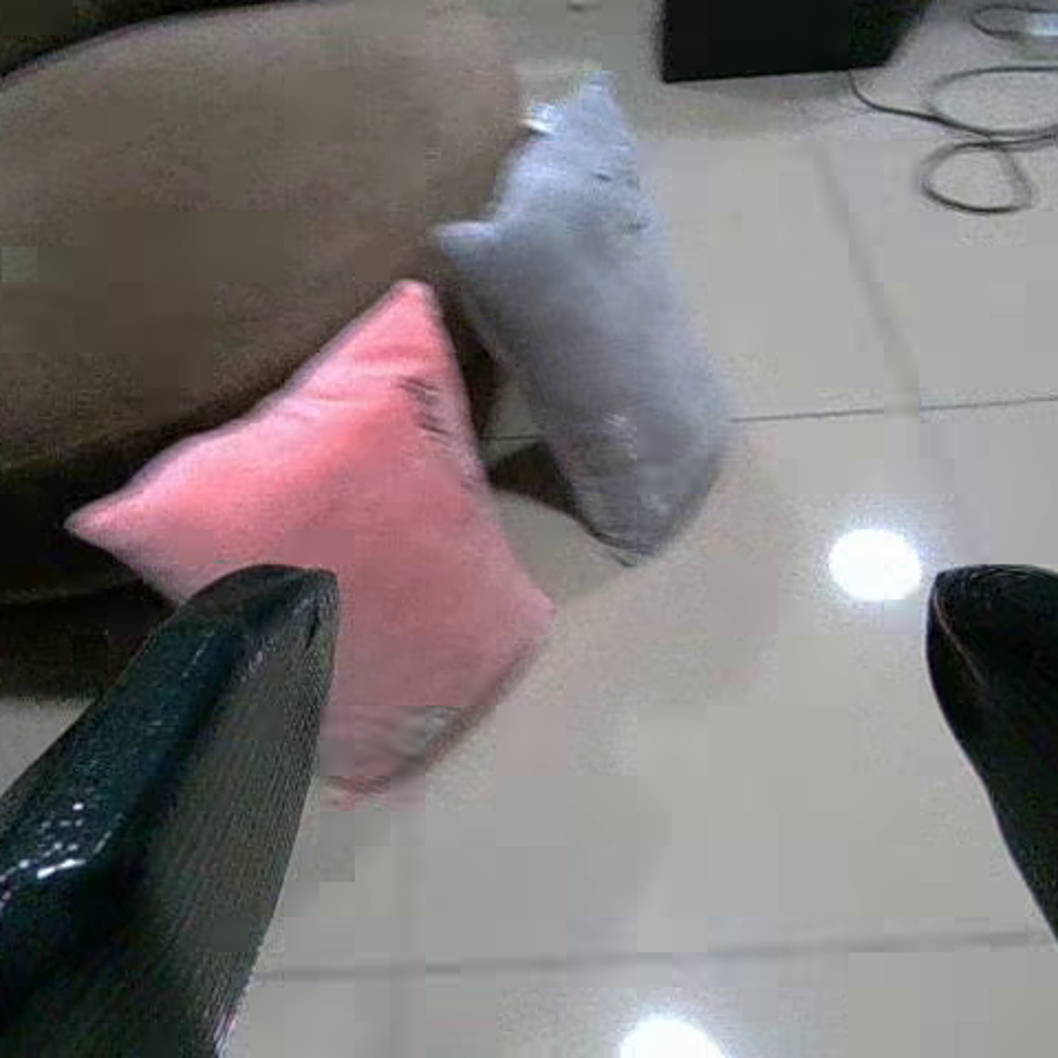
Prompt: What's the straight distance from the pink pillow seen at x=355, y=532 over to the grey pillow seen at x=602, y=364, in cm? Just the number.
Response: 29.6

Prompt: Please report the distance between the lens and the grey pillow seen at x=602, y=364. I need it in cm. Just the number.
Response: 80.8

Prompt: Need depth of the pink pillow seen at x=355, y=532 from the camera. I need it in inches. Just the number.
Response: 24.7

